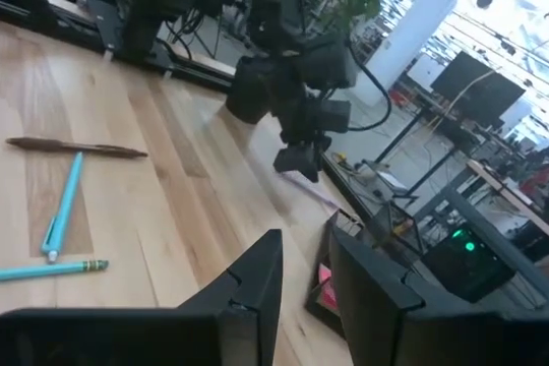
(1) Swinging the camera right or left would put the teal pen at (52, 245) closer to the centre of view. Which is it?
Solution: left
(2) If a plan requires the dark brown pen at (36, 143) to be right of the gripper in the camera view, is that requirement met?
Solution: no
